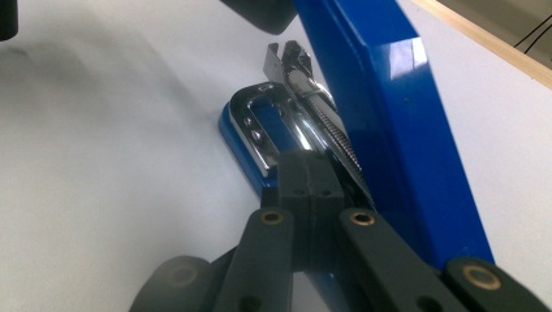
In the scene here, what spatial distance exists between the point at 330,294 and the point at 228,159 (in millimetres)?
72

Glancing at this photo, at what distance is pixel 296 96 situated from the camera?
120 millimetres

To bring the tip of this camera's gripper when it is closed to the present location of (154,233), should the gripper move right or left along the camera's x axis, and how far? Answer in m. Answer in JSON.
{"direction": "left", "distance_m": 0.054}

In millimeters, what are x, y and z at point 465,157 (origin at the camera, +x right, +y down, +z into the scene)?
(107, 1, 159)

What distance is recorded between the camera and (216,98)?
0.15 metres

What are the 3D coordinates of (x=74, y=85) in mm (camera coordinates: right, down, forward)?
(-101, -35, 141)

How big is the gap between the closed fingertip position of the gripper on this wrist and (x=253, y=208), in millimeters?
25

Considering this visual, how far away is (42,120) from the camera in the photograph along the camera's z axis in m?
0.13

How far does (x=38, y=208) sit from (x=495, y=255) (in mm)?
188

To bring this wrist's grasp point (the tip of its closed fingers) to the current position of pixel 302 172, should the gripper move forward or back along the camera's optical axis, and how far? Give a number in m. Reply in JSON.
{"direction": "back", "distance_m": 0.029}

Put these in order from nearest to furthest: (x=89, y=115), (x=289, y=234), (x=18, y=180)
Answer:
(x=289, y=234), (x=18, y=180), (x=89, y=115)

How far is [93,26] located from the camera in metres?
0.17

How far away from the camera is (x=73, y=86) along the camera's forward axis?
14.1 cm

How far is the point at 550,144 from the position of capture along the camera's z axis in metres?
0.18

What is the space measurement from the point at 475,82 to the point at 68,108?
258 mm

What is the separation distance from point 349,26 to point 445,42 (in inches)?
8.11

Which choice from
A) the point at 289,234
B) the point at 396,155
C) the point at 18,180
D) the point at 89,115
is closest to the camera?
the point at 289,234

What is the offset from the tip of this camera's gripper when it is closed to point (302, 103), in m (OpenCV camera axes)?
(0.003, -0.028, 0.007)

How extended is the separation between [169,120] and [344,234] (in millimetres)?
106

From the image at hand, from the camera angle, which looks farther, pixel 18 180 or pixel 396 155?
pixel 18 180

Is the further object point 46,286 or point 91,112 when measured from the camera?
point 91,112

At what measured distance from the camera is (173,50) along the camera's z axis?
0.17 metres

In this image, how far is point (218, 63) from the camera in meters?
0.17

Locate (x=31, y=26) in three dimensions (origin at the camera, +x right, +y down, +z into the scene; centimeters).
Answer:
(-14.0, -7.4, 16.1)

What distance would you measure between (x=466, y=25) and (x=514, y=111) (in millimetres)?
180

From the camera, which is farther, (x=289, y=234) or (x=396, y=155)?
(x=396, y=155)

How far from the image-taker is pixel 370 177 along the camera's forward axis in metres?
0.08
